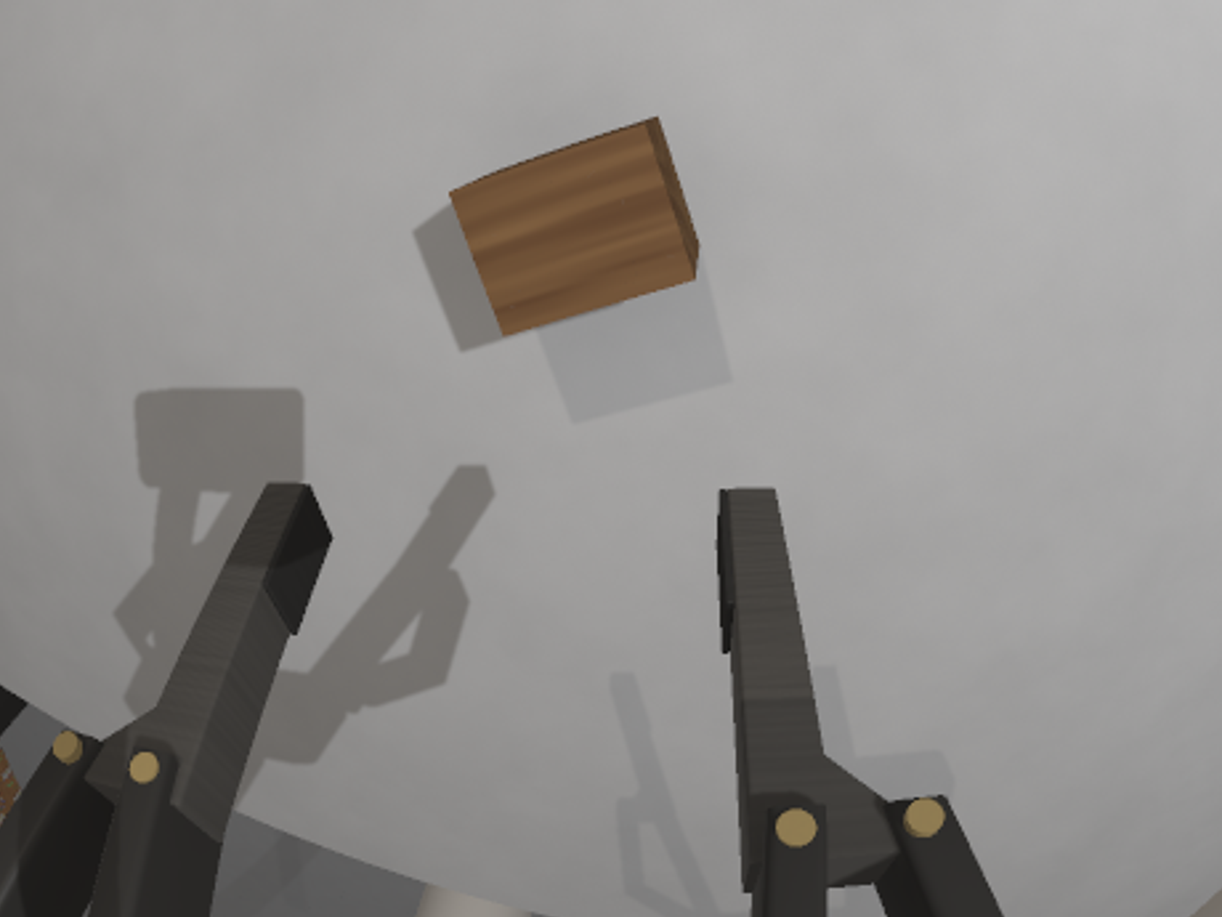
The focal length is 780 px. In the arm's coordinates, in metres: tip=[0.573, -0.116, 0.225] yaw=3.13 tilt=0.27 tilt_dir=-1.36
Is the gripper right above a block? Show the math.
Block: at (580, 227)
Where the gripper would land: (619, 282)
Gap right in the picture ≈ -0.004 m
Gap up in the picture ≈ 0.029 m
Picture right, in the arm's axes = (cos(yaw), sin(yaw)) = (cos(3.13), sin(3.13)) = (-1.000, 0.012)
Picture up, in the arm's axes = (-sin(yaw), cos(yaw)) = (-0.012, -1.000)
Move = gap right × picture right + gap up × picture up = -0.004 × (-1.000, 0.012) + 0.029 × (-0.012, -1.000) = (0.004, -0.029) m
Goal = tip + move = (0.573, -0.116) + (0.004, -0.029) = (0.577, -0.145) m
Length of the move = √(0.004² + (-0.029)²) = 0.029 m
Lined up (within 0.02 m)? 0.029 ≥ 0.02, so no
